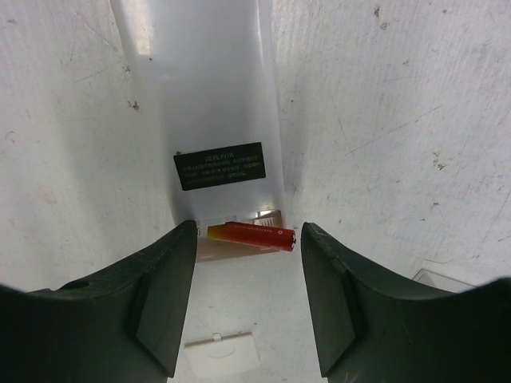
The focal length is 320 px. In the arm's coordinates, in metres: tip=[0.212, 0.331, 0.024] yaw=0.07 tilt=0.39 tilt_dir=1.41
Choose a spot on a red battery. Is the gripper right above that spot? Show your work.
Red battery: pixel (251, 234)
Spot straight below the gripper: (247, 229)
Offset right in the image ≈ 0.001 m
Offset up in the image ≈ 0.001 m
Image right, in the arm's axes = (cos(yaw), sin(yaw)) = (cos(0.07), sin(0.07)) = (0.998, 0.070)
Image up, in the arm's axes = (-sin(yaw), cos(yaw)) = (-0.070, 0.998)
Move = offset right × image right + offset up × image up = 0.001 × (0.998, 0.070) + 0.001 × (-0.070, 0.998) = (0.001, 0.001) m
Target = tip + move = (0.212, 0.331) + (0.001, 0.001) = (0.213, 0.332) m
Distance to move = √(0.001² + 0.001²) = 0.001 m
Lined up (within 0.02 m)? 0.001 < 0.02, so yes
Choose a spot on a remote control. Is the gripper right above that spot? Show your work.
Remote control: pixel (215, 104)
Spot straight below the gripper: (247, 229)
Offset right in the image ≈ -0.013 m
Offset up in the image ≈ 0.059 m
Image right, in the arm's axes = (cos(yaw), sin(yaw)) = (cos(0.07), sin(0.07)) = (0.998, 0.070)
Image up, in the arm's axes = (-sin(yaw), cos(yaw)) = (-0.070, 0.998)
Move = offset right × image right + offset up × image up = -0.013 × (0.998, 0.070) + 0.059 × (-0.070, 0.998) = (-0.017, 0.058) m
Target = tip + move = (0.212, 0.331) + (-0.017, 0.058) = (0.195, 0.389) m
Distance to move = √((-0.017)² + 0.058²) = 0.060 m
Lined up (within 0.02 m)? 0.060 ≥ 0.02, so no
